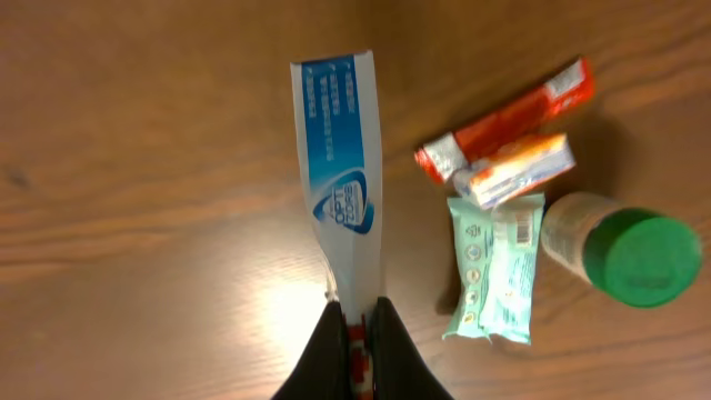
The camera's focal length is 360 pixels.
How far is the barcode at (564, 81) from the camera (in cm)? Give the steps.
Real size ≈ 3.1 cm
Edge pixels: (549, 92), (582, 70)
Apparent size = √((582 - 549)² + (92 - 70)²) = 40 px
Depth = focal length × real size / apparent size = 360 × 3.1 / 40 = 27.9 cm
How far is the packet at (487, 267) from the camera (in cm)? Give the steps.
Real size ≈ 6.5 cm
Edge pixels: (459, 266), (534, 269)
Apparent size = √((534 - 459)² + (269 - 266)²) = 75 px
Depth = focal length × real size / apparent size = 360 × 6.5 / 75 = 31.2 cm
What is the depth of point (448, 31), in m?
0.281
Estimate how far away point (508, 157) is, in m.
0.257
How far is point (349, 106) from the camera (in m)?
0.081
